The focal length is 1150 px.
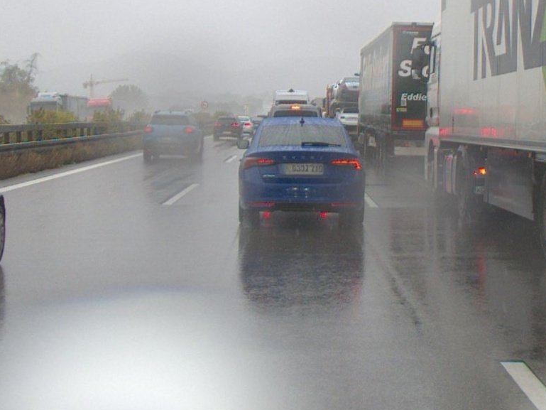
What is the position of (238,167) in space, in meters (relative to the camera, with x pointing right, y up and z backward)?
(-0.44, 0.47, -14.97)

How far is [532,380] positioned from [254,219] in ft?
28.0

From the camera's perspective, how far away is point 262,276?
589 inches

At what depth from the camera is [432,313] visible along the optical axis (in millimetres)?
30911

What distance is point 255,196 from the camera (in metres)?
14.9

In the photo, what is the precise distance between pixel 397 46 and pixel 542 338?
82.7 ft

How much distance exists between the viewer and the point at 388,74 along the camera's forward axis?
30899 mm

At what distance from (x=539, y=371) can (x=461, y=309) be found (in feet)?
80.0

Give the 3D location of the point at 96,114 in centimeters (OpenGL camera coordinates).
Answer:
(-681, 334, -4436)

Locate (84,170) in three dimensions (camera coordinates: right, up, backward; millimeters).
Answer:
(-5101, 911, -31350)

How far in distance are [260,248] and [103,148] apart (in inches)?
1045

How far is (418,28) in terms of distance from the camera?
3071 cm

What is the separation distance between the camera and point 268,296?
15.0 metres

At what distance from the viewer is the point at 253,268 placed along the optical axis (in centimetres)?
1509

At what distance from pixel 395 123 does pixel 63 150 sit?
10.9m

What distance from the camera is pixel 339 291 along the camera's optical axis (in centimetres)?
1494

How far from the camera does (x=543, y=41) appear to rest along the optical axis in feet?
39.6
